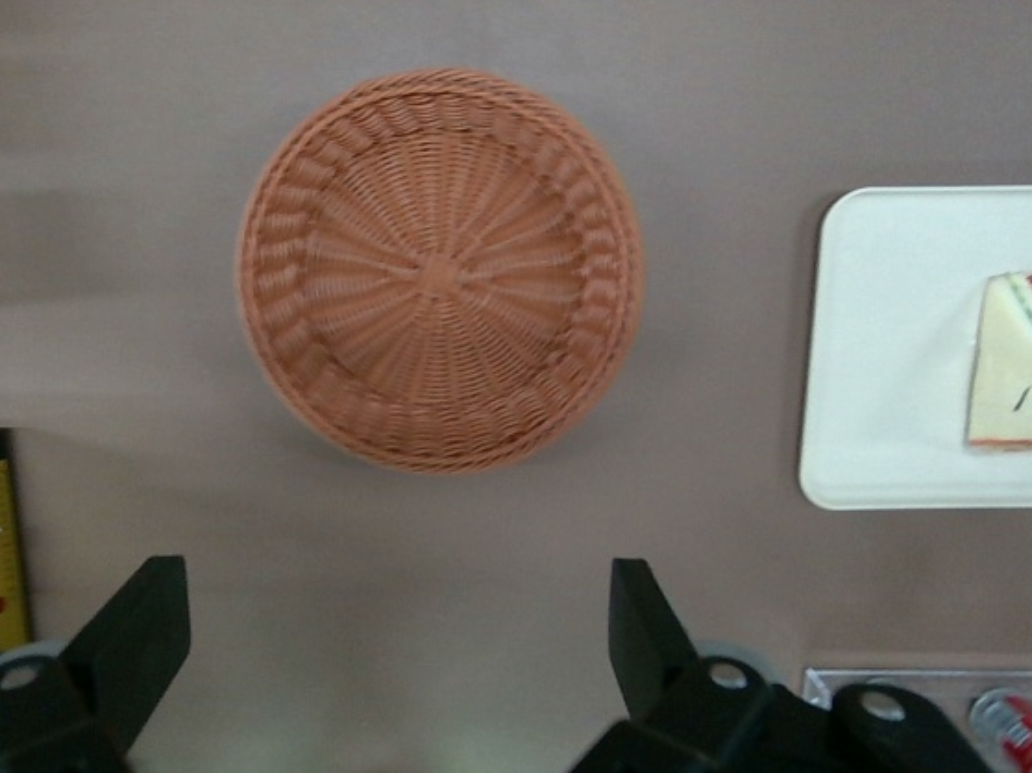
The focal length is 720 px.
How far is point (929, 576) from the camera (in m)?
0.620
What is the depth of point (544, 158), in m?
0.525
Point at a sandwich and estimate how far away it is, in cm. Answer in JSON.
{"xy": [1010, 361], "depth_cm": 54.7}
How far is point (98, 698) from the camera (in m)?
0.113
